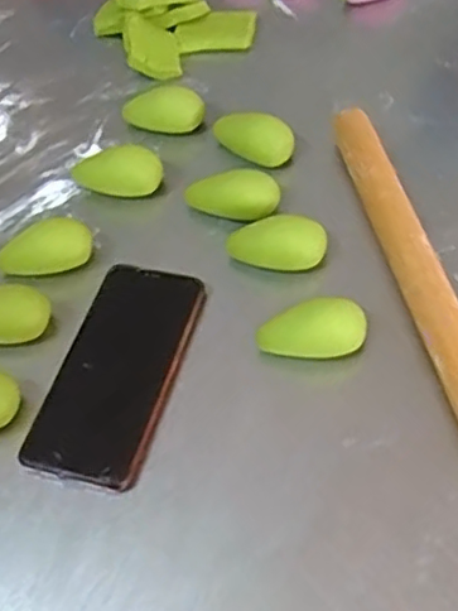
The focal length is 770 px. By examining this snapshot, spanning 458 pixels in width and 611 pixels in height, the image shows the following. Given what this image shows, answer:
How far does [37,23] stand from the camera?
0.78 metres

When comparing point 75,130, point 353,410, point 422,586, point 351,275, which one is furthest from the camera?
point 75,130

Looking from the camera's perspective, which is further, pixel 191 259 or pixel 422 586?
pixel 191 259

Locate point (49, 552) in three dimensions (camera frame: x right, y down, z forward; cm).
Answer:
(-10.4, 14.3, 46.2)

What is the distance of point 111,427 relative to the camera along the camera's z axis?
0.49 metres

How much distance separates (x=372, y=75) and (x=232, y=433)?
1.189 ft

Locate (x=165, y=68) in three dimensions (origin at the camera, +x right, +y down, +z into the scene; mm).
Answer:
(-58, -217, 695)

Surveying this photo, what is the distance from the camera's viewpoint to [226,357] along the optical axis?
526 millimetres

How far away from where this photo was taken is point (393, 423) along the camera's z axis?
1.554 ft

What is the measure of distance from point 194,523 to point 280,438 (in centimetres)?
7.3

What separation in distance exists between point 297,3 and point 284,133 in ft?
0.72

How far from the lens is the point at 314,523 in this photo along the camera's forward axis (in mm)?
450

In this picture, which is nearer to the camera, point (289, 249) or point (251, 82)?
point (289, 249)

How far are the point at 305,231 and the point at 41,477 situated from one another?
0.24 meters

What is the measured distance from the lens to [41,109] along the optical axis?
0.69 metres

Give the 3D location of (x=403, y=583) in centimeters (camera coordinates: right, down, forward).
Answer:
(9.5, 15.1, 42.5)

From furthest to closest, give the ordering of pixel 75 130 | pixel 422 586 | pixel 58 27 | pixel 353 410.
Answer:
1. pixel 58 27
2. pixel 75 130
3. pixel 353 410
4. pixel 422 586

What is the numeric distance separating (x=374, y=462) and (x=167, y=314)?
171mm

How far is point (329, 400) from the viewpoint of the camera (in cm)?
49.4

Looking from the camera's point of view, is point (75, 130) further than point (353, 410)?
Yes

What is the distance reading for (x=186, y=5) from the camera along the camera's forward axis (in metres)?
0.71

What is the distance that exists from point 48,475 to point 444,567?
242 millimetres

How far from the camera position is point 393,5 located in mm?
732
